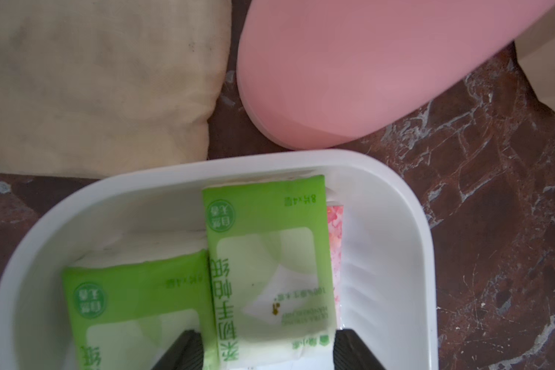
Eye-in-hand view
Please work out how wide the green packet seen at column 267, row 226 is. Answer in cm. Reply in plain English. I'd estimate 5.0 cm.
Need the green packet seen at column 267, row 226's length. Answer in cm. Reply in plain English. About 7.0 cm, I think.
